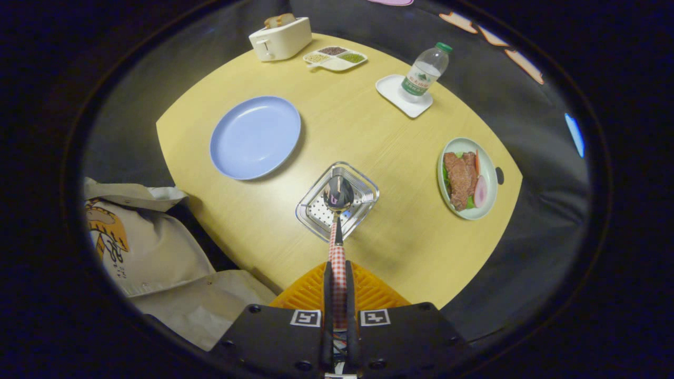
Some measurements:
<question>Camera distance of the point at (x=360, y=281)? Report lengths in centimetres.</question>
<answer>Approximately 10.7 cm</answer>
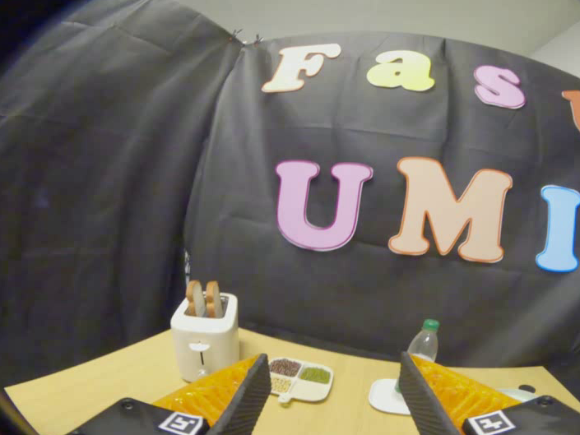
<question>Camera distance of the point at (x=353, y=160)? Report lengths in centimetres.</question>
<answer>Approximately 78.5 cm</answer>
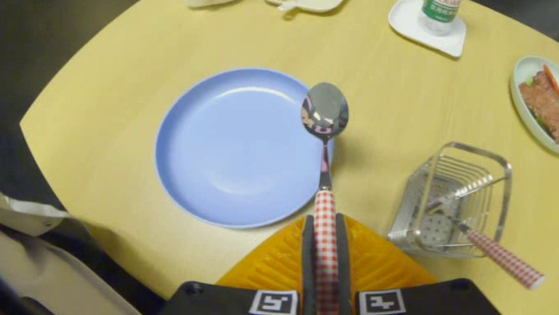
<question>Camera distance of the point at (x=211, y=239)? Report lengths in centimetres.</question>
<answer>Approximately 29.0 cm</answer>
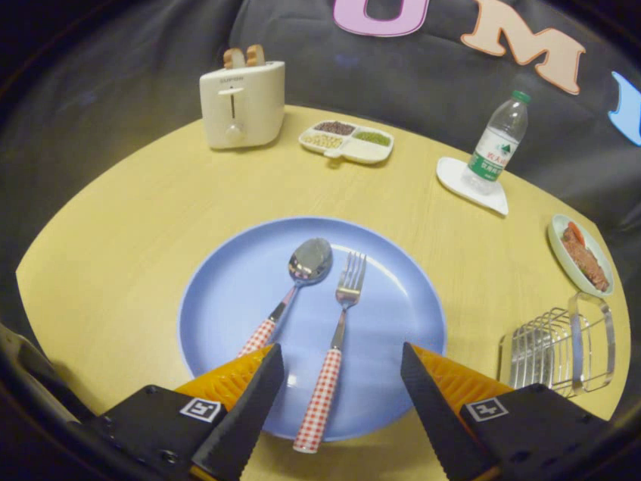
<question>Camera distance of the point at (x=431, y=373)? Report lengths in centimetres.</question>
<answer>Approximately 9.7 cm</answer>
